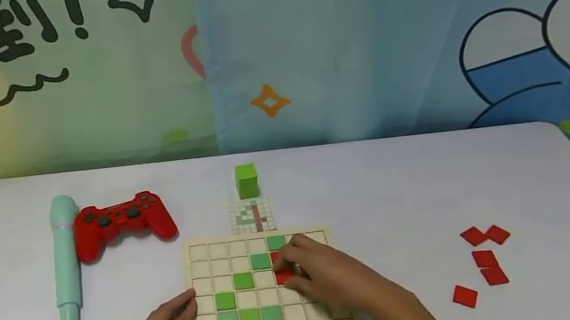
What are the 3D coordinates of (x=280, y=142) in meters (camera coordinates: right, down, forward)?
(-0.010, -0.035, 0.823)

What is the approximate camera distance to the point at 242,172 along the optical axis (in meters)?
0.67

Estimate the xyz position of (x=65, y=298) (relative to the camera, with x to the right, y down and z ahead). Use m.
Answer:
(-0.296, 0.210, 0.541)

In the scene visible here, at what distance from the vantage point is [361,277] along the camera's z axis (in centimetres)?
52.2

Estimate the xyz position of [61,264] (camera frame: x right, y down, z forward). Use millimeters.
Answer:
(-317, 167, 574)

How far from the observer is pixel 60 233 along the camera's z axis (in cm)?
60.2

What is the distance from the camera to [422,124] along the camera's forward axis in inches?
34.14

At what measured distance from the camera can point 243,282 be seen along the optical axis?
0.60 meters

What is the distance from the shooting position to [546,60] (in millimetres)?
749

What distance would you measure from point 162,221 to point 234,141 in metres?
0.23

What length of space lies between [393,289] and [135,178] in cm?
43.5

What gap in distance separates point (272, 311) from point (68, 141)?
461mm

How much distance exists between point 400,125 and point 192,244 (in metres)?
0.45

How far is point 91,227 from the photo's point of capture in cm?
60.1

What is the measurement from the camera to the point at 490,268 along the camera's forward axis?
63.0 cm

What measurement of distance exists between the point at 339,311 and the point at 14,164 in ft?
1.96

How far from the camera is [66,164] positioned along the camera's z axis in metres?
0.75

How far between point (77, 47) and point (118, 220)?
0.926ft
